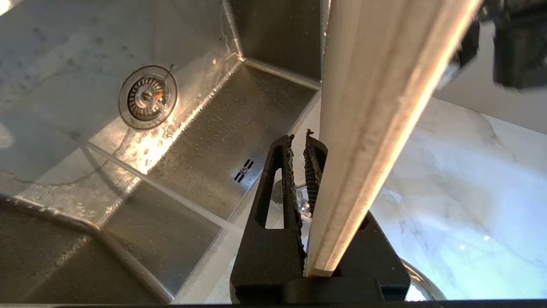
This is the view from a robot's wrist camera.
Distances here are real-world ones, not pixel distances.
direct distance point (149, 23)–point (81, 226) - 13.6 inches.
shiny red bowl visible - No.
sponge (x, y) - Sponge not visible.
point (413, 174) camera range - 23.0 inches.
